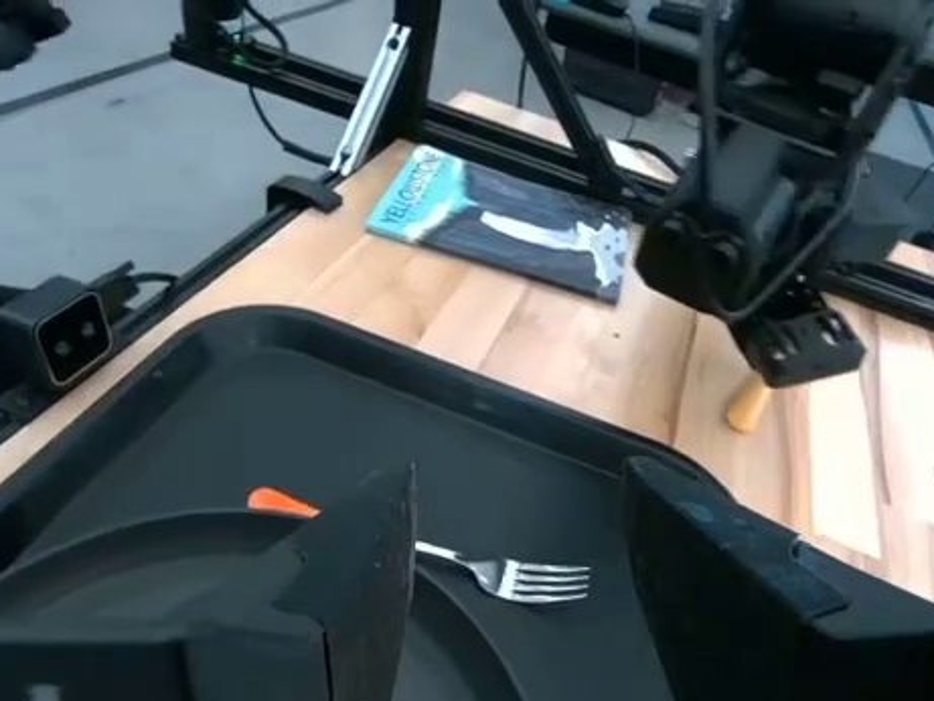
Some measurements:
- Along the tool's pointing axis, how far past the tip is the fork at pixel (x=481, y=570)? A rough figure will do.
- 7 in
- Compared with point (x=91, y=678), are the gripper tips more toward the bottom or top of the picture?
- top
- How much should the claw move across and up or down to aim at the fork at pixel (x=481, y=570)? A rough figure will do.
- left 0 in; down 6 in
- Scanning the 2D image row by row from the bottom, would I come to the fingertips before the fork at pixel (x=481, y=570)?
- no
